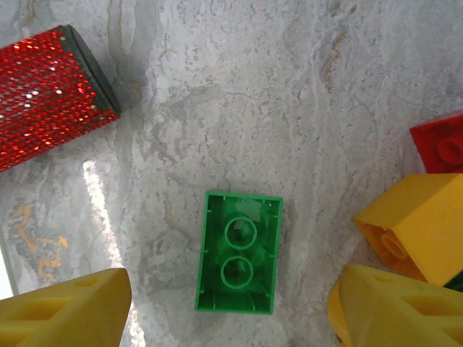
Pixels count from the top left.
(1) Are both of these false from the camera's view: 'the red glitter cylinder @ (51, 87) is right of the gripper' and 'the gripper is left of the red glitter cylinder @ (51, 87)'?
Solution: yes
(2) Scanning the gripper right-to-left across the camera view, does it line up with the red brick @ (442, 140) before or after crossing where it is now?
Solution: before
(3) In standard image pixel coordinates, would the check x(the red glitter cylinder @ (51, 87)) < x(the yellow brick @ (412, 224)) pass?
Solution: yes
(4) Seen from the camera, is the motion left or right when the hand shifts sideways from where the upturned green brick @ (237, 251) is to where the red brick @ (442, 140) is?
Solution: right
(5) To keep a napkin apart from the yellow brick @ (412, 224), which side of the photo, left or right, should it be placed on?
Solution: left
